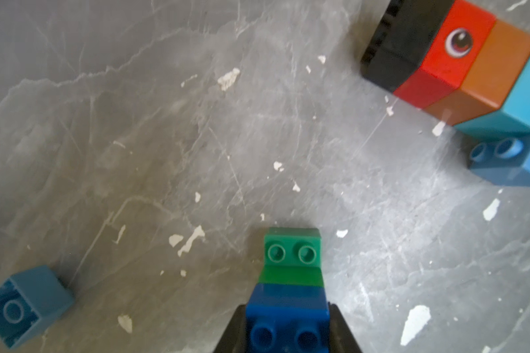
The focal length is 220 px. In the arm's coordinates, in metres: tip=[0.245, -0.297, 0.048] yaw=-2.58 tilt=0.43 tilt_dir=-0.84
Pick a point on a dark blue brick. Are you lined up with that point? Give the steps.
Dark blue brick: pixel (286, 343)
Going straight down, the gripper lands at: (281, 318)
Error right in the picture ≈ 0.003 m
Error up in the picture ≈ -0.001 m
Picture right, in the arm's axes = (cos(yaw), sin(yaw)) = (cos(-2.58), sin(-2.58)) = (-0.846, -0.533)
Picture up, in the arm's axes = (-sin(yaw), cos(yaw)) = (0.533, -0.846)
Move = error right * picture right + error up * picture up = 0.003 * (-0.846, -0.533) + (-0.001) * (0.533, -0.846) = (-0.003, -0.001) m
Target = tip + move = (0.245, -0.297) + (-0.003, -0.001) = (0.242, -0.298) m
Length of the move = sqrt((-0.003)^2 + (-0.001)^2) = 0.003 m
Lined up (within 0.02 m)? 0.003 < 0.02, so yes
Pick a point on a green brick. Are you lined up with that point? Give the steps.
Green brick: pixel (292, 254)
Going straight down, the gripper lands at: (281, 318)
Error right in the picture ≈ 0.004 m
Error up in the picture ≈ 0.019 m
Picture right, in the arm's axes = (cos(yaw), sin(yaw)) = (cos(-2.58), sin(-2.58)) = (-0.846, -0.533)
Picture up, in the arm's axes = (-sin(yaw), cos(yaw)) = (0.533, -0.846)
Move = error right * picture right + error up * picture up = 0.004 * (-0.846, -0.533) + 0.019 * (0.533, -0.846) = (0.007, -0.018) m
Target = tip + move = (0.245, -0.297) + (0.007, -0.018) = (0.252, -0.315) m
Length of the move = sqrt(0.007^2 + (-0.018)^2) = 0.019 m
Lined up (within 0.02 m)? 0.019 < 0.02, so yes
